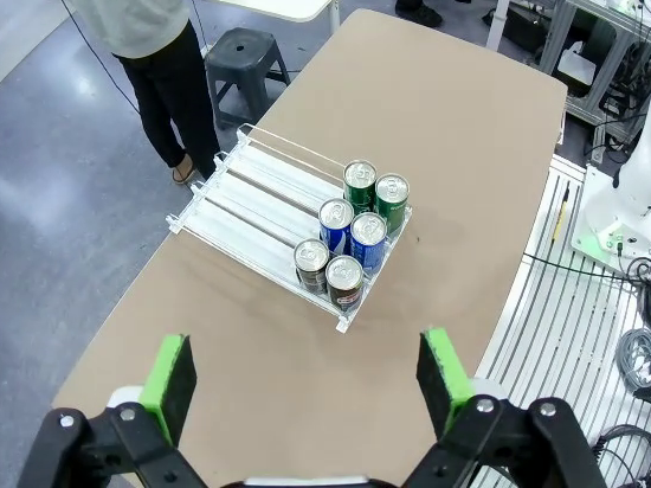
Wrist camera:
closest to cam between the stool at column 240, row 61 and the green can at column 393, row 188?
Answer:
Closer: the green can
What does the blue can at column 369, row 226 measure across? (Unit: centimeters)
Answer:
It measures about 4.5 cm.
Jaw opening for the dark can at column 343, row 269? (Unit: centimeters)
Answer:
About 4.8 cm.
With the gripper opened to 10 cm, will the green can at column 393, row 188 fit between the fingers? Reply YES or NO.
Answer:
YES
